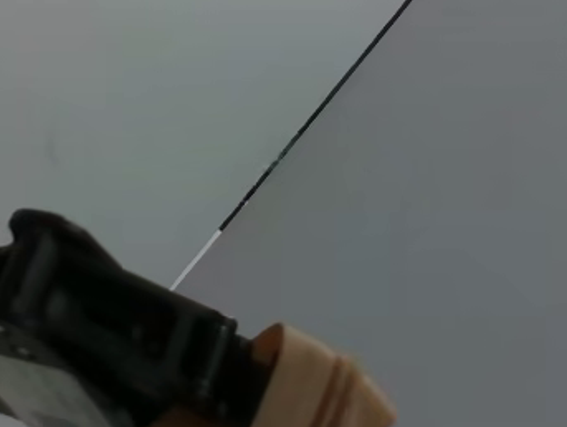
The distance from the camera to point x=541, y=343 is 24.4 in.
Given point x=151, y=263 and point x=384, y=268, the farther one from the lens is point x=151, y=263.
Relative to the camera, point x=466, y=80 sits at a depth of 32.7 in.
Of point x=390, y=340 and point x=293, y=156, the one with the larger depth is point x=293, y=156.
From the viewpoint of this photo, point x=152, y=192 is 34.6 in away.
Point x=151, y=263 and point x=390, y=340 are 10.9 in apart.
